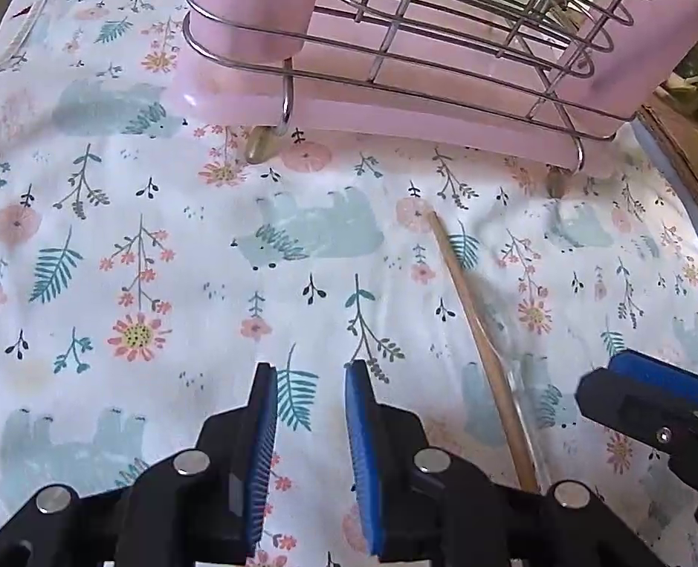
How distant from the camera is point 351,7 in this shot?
0.749ft

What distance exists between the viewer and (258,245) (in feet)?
0.604

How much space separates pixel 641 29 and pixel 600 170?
0.097 m

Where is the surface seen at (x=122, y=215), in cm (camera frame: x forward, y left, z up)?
(17.0, 9.3, 2.8)

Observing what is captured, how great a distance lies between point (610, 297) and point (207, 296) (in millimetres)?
219

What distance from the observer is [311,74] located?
0.621 ft

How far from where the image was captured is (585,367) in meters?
0.207

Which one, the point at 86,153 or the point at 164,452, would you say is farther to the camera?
the point at 86,153

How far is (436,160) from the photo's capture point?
243mm

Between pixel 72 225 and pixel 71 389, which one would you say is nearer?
pixel 71 389

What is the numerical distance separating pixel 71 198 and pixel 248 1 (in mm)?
111

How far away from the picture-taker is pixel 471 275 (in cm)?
21.1

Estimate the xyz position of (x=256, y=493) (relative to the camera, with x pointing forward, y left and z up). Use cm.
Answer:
(8.0, 1.7, -4.0)

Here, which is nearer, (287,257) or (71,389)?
(71,389)

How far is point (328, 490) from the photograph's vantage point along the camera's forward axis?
144mm

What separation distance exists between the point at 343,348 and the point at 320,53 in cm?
13.7

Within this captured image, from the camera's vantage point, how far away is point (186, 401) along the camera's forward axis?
14.5 centimetres

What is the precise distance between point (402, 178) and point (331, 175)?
0.124 feet

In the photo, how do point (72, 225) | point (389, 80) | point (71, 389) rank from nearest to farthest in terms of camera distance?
point (71, 389) < point (72, 225) < point (389, 80)

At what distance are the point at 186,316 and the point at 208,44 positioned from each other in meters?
0.118

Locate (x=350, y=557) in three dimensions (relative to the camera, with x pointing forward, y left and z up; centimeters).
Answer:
(13.3, -0.2, -9.1)

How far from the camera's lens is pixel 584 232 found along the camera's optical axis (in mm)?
258

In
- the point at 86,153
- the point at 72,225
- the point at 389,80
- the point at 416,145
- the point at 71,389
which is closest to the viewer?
the point at 71,389
